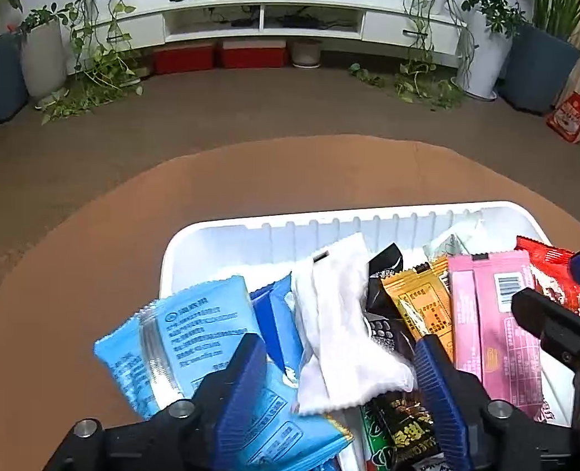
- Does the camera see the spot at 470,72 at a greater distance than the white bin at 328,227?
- yep
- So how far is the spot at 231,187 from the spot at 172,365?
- about 17.5 cm
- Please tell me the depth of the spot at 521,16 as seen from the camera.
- about 165.9 cm
